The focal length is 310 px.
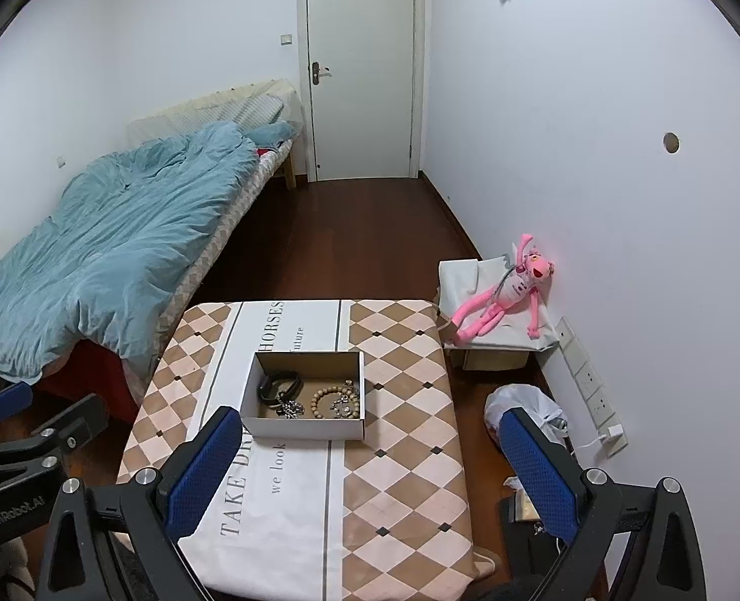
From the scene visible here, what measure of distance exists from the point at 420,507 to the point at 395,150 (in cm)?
252.1

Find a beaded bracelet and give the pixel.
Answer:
[322,399]

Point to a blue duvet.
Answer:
[95,250]

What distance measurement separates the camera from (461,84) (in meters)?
1.352

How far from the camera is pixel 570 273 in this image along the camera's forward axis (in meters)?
0.774

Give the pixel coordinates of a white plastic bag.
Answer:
(526, 403)

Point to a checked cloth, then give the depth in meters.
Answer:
[403,462], 0.406 meters

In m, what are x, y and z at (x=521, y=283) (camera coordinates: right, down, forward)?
(0.489, -0.062, 0.921)

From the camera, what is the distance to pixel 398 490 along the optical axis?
0.374 metres

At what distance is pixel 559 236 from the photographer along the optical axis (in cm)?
81.0

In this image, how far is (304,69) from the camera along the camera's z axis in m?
1.831

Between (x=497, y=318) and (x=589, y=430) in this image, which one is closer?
(x=589, y=430)

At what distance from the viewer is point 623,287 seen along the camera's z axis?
0.557 meters

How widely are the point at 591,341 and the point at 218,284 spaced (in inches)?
62.39

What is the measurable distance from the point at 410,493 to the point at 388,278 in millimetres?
1166

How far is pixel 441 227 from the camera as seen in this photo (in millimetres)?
1878

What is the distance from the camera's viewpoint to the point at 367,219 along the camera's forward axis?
1.940 meters

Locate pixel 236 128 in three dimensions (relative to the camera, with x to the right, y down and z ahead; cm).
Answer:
(-78.3, -103.6, 152.4)

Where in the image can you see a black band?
[278,384]

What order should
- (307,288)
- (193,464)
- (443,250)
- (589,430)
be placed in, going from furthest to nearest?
(443,250)
(307,288)
(589,430)
(193,464)

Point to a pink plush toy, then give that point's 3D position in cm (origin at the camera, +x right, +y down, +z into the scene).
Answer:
(509,291), at (45.7, -3.6, 95.3)

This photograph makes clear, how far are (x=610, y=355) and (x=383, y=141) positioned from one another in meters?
2.269

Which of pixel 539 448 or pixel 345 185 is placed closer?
pixel 539 448
